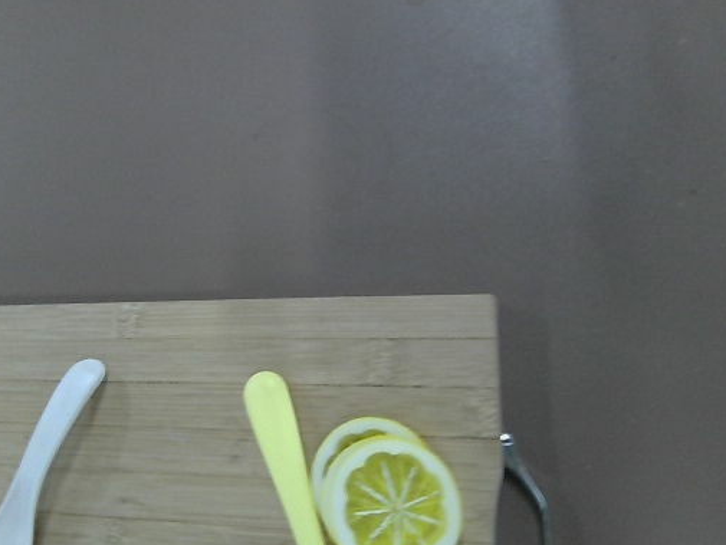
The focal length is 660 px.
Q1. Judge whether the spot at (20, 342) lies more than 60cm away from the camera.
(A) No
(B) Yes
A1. (A) No

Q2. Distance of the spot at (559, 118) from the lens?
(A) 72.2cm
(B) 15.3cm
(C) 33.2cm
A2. (C) 33.2cm

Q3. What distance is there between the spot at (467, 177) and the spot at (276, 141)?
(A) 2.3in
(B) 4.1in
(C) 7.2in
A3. (B) 4.1in

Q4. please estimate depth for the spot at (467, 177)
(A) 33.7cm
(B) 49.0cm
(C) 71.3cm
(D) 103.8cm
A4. (A) 33.7cm

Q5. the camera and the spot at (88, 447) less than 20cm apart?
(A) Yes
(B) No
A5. (B) No

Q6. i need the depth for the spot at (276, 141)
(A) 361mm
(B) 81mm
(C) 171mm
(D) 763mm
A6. (A) 361mm

